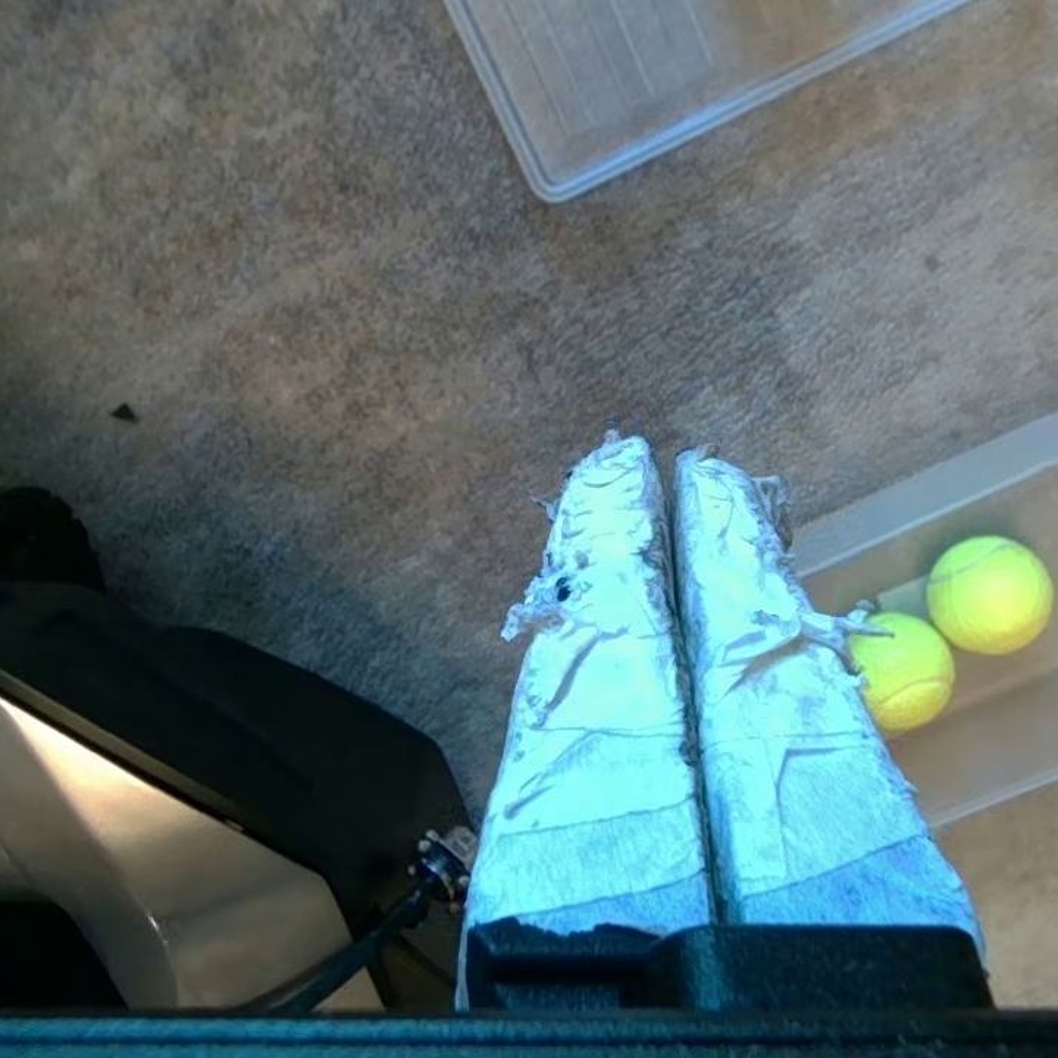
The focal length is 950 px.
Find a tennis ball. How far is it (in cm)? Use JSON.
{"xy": [986, 592], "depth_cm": 50.1}
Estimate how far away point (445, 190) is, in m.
0.497
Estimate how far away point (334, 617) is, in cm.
57.8
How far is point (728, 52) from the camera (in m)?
0.470
